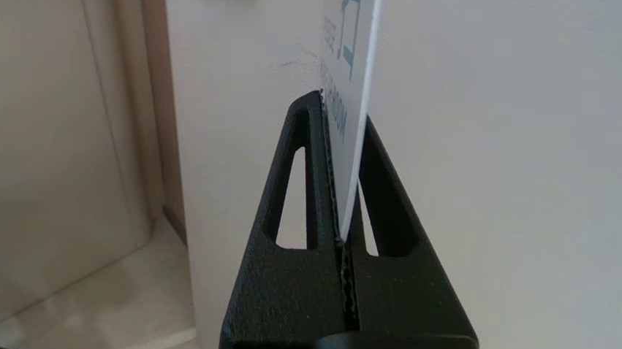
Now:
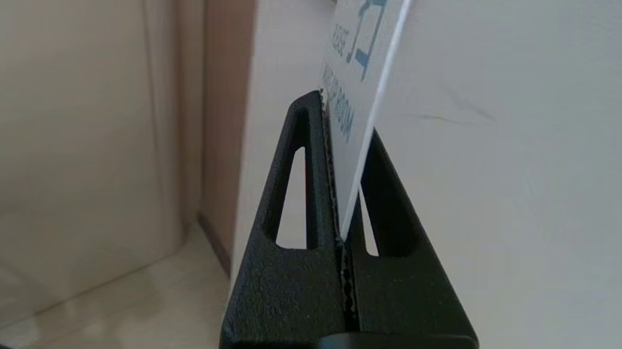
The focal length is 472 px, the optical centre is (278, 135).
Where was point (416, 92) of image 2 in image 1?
[266, 47]
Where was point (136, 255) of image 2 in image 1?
[107, 250]
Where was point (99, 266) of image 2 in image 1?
[73, 263]
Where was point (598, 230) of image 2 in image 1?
[372, 116]
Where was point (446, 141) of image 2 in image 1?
[290, 78]
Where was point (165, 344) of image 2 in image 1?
[141, 327]
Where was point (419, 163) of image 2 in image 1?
[280, 99]
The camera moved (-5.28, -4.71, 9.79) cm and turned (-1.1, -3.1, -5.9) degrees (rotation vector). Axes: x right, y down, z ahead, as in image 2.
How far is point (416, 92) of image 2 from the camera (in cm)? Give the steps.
In image 1: (266, 47)
Lens distortion: small
Corrected for the turn = (266, 47) rotated by (1.1, 3.1, 5.9) degrees = (301, 38)
Parallax in x = 301 - 416 = -115 px
Pixels from centre = 301 - 278 = 23 px
Depth = (focal length * move right - pixels from centre * move ahead) / parallax = (472 * (-5.28) - 23 * 9.79) / (-115) = (-2492.16 - 225.17) / (-115) = -2717.33 / (-115) = 23.6 cm
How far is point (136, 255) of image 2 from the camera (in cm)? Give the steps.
In image 1: (107, 250)
Lens distortion: small
Corrected for the turn = (107, 250) rotated by (1.1, 3.1, 5.9) degrees = (126, 222)
Parallax in y = 222 - 255 = -33 px
Pixels from centre = 222 - 135 = 87 px
Depth = (focal length * move down - pixels from centre * move ahead) / parallax = (472 * (-4.71) - 87 * 9.79) / (-33) = (-2223.12 - 851.73) / (-33) = -3074.85 / (-33) = 93.2 cm
